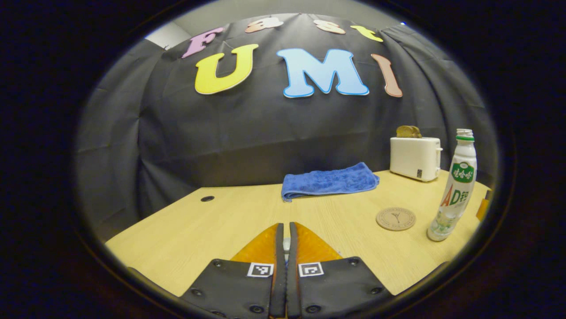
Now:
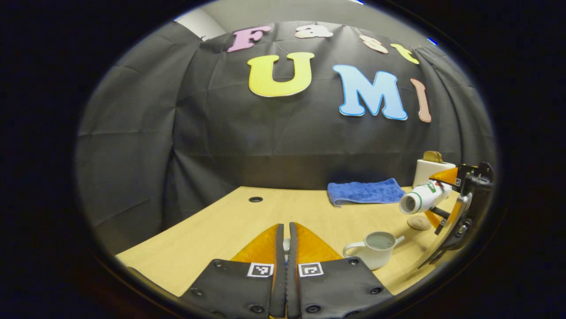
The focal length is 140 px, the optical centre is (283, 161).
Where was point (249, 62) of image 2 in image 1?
[197, 64]
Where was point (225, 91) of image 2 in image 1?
[176, 96]
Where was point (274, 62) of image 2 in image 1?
[219, 59]
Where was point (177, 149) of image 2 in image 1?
[143, 158]
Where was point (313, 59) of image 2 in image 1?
[257, 49]
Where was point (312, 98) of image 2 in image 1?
[256, 87]
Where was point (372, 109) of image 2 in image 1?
[323, 87]
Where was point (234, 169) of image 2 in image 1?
[191, 170]
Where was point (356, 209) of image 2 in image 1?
[310, 202]
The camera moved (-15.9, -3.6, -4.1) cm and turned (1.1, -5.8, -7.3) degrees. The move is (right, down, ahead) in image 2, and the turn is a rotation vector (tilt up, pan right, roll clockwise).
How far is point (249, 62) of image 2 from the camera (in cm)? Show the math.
Match in image 1: (197, 64)
Lens distortion: too large to triangulate
Depth by eye ≈ 58.5 cm
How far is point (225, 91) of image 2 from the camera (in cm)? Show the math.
Match in image 1: (176, 96)
Lens distortion: too large to triangulate
Depth by eye ≈ 60.1 cm
